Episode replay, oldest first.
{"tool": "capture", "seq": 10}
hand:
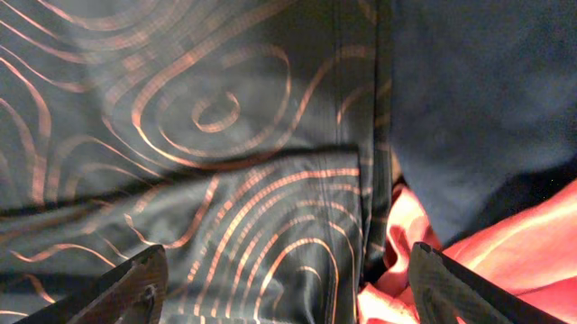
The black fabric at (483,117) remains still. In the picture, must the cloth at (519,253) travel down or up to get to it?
Up.

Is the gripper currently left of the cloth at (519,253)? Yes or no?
Yes.

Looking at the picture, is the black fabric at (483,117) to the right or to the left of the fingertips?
Right.

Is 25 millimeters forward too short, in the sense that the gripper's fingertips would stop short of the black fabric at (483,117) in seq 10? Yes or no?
Yes.

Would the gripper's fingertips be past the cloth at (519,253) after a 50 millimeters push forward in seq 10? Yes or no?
Yes.

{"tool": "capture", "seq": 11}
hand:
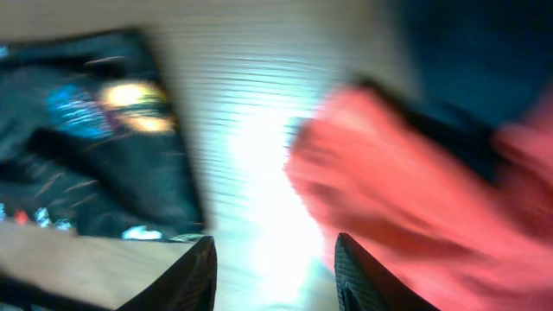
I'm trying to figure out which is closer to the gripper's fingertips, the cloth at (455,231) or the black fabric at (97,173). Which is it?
The cloth.

